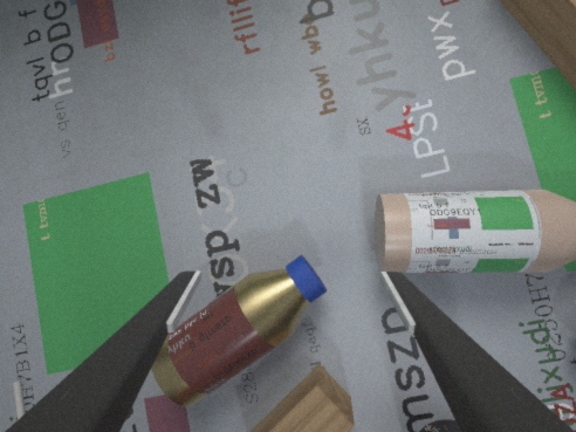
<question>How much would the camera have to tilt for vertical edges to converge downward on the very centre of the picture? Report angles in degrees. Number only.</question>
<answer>9</answer>
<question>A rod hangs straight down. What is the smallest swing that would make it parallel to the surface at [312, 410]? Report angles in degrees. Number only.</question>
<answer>90</answer>
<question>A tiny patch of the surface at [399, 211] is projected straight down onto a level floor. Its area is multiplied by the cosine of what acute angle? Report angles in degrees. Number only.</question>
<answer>28</answer>
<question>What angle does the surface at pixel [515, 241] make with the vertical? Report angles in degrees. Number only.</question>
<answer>74</answer>
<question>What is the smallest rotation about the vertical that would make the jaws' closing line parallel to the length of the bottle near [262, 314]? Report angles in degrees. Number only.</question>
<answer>36</answer>
